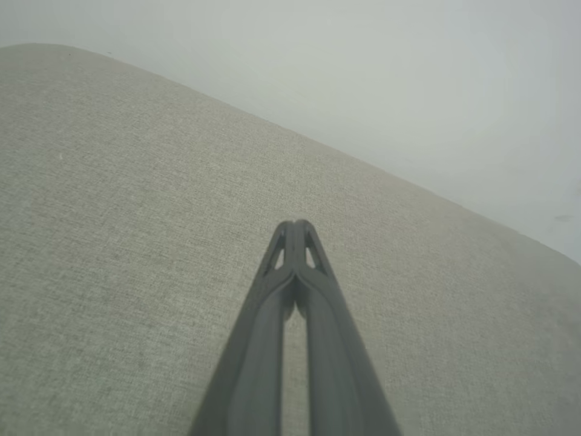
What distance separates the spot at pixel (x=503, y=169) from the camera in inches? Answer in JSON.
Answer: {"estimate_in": 25.5}
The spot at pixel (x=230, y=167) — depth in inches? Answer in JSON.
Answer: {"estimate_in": 12.5}
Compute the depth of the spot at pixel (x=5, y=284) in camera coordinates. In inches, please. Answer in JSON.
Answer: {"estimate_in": 6.6}
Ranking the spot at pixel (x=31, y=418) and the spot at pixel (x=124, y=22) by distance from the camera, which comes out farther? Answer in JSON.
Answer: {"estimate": "spot at pixel (x=124, y=22)"}
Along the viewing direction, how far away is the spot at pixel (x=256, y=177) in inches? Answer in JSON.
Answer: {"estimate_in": 12.7}
